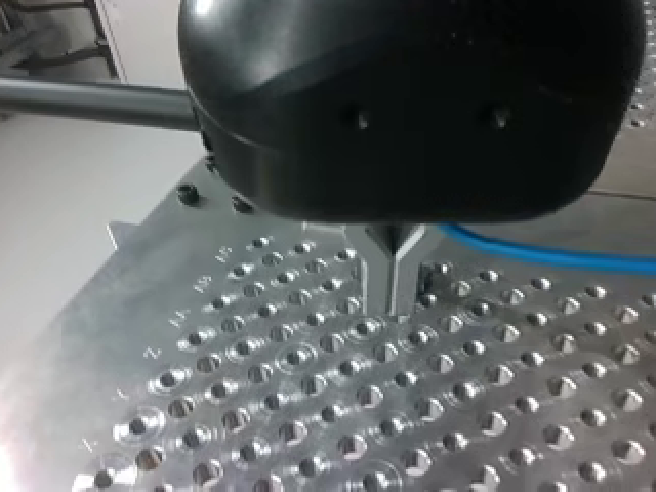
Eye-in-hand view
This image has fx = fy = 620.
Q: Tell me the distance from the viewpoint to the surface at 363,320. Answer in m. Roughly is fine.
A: It's 0.23 m away.
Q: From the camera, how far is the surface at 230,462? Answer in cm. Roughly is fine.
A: 19 cm or so.
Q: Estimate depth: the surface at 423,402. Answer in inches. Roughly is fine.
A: The camera is 8 in from the surface at 423,402.
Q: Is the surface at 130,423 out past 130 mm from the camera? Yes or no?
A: Yes
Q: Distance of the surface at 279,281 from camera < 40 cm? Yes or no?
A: Yes
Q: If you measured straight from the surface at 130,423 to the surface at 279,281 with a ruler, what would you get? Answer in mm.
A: Somewhere around 82 mm.
